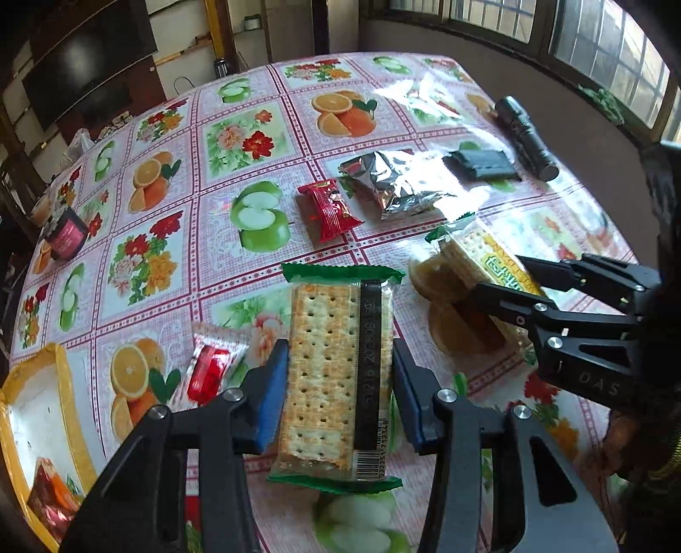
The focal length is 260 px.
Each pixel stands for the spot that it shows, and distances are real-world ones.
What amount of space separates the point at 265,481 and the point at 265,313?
0.107m

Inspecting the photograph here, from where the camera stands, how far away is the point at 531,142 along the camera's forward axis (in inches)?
9.63

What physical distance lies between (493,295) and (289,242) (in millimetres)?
144

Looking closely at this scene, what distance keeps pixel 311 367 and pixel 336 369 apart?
10 millimetres

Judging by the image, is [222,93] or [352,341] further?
[222,93]

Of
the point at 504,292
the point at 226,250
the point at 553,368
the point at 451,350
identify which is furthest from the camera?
the point at 226,250

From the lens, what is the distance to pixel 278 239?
194 mm

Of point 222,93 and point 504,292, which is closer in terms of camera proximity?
point 504,292

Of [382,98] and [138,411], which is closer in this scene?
[138,411]

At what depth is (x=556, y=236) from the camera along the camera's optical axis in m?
0.199

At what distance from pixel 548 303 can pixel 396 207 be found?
12.7 cm

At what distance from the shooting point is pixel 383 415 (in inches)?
3.69

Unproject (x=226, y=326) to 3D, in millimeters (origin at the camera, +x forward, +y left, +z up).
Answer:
(160, 75, -33)

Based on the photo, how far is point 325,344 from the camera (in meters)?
0.108

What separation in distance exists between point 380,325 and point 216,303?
0.389ft

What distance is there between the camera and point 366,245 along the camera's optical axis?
19.1 cm

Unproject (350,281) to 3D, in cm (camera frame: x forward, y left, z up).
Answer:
(12.1, -0.5, -0.2)

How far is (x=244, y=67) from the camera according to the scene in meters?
1.445

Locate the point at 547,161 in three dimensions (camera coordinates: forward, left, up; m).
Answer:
(0.227, -0.257, 0.144)

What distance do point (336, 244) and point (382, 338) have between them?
0.098 meters

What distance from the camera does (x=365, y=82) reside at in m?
0.287

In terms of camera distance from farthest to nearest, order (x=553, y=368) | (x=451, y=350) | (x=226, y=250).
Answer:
(x=226, y=250) > (x=451, y=350) > (x=553, y=368)

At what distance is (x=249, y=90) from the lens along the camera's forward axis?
279 millimetres
